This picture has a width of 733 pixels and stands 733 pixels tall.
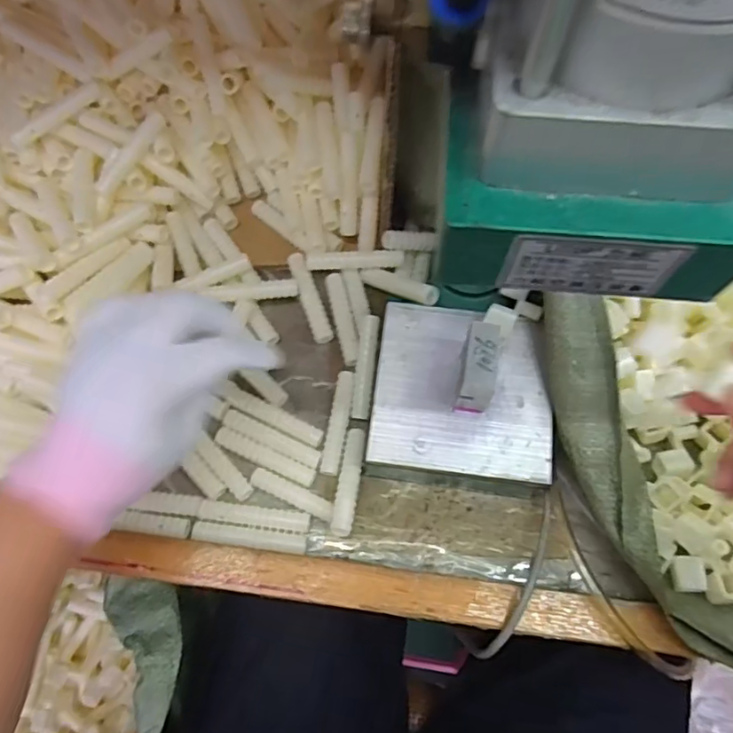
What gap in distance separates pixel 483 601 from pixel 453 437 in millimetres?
108

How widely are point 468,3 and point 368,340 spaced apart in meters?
0.31

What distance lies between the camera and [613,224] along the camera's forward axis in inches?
6.24

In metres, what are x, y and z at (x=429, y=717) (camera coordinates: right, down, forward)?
(0.060, 0.334, 0.551)

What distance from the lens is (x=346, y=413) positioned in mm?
436

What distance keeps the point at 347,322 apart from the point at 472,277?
0.937 ft

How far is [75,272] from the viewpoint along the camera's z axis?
434 millimetres

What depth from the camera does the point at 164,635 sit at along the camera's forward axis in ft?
1.50

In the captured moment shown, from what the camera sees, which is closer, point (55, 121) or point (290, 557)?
point (290, 557)

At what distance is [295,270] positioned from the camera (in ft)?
1.56

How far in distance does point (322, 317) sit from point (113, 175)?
0.639ft

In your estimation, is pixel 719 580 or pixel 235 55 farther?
pixel 235 55

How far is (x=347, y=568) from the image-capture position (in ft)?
1.27

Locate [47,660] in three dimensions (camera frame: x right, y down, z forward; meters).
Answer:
(-0.365, 0.336, 0.661)

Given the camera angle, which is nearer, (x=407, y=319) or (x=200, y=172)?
(x=407, y=319)

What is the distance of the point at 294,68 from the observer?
45.6 centimetres

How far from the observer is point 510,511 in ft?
1.38

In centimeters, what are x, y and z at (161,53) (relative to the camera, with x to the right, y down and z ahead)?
(-16.2, -24.6, 45.5)

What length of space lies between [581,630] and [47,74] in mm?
580

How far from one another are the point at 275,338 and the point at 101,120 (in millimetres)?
237

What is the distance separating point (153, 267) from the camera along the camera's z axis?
0.46 meters
